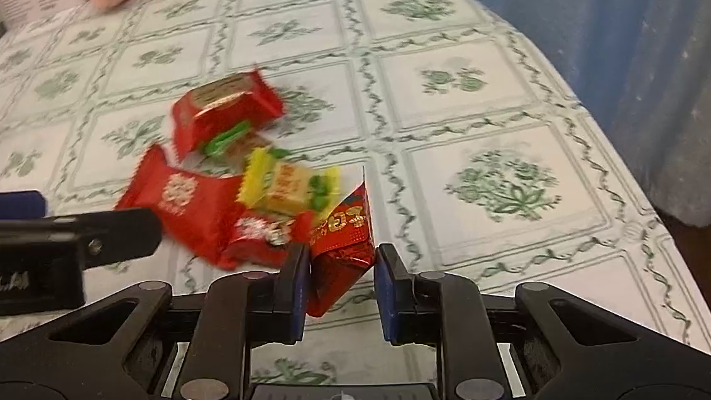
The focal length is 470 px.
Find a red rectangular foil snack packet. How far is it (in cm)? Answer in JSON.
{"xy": [211, 109], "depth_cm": 25.1}
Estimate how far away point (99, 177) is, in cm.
26.4
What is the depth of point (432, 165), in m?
0.235
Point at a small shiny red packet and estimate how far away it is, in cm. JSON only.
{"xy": [193, 205], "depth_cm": 20.7}
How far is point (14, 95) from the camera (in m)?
0.356
